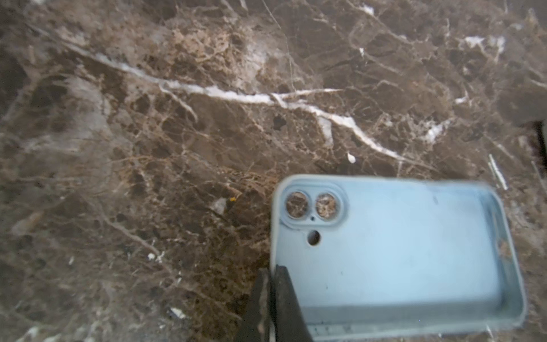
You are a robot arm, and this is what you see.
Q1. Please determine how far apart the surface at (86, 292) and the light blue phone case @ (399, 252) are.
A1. Approximately 16.1 centimeters.

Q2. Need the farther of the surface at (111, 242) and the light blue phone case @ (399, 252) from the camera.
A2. The light blue phone case @ (399, 252).

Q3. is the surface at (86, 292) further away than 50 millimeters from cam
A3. Yes.

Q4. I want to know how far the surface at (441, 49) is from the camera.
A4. Approximately 14.7 centimeters.

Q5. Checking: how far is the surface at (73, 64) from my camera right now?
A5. Approximately 9.8 centimeters.

